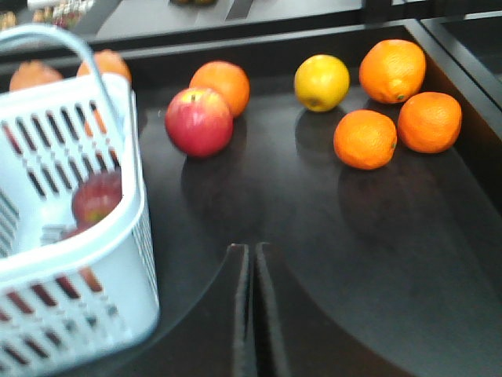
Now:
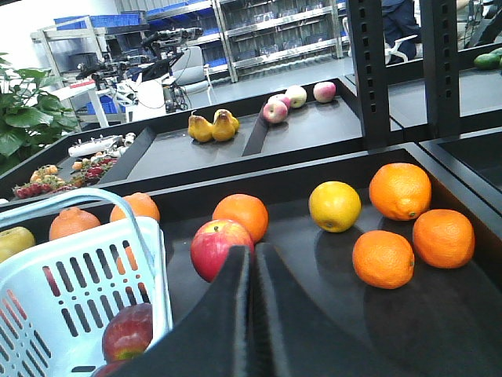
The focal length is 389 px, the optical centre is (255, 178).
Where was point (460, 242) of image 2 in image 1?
[446, 127]
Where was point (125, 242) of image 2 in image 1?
[92, 102]
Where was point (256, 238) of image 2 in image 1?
[235, 111]
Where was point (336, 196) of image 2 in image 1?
[325, 72]
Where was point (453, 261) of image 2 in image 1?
[435, 145]
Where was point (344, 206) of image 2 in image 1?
[332, 84]
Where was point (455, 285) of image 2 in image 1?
[431, 169]
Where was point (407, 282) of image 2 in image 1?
[385, 164]
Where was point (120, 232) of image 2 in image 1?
[85, 91]
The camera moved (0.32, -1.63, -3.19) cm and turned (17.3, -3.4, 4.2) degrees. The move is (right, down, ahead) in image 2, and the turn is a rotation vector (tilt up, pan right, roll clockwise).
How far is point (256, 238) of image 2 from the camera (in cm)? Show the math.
In image 1: (235, 111)
Lens distortion: small
With the camera's turn undone = (235, 111) rotated by (-17.3, 3.4, -4.2) degrees = (258, 230)
Parallax in y = 230 − 238 = -8 px, too small to triangulate
Estimated depth ≈ 66.7 cm
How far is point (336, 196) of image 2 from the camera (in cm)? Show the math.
In image 1: (325, 72)
Lens distortion: small
With the camera's turn undone = (325, 72) rotated by (-17.3, 3.4, -4.2) degrees = (343, 186)
Parallax in y = 186 − 196 = -10 px
Pixels from centre = 186 − 178 = 8 px
Depth = (focal length × move down − pixels from centre × move ahead) ÷ parallax = (389 × (-1.63) − 8 × (-3.19)) ÷ (-10) = (-634.07 − (-25.52)) ÷ (-10) = -608.55 ÷ (-10) = 60.9 cm
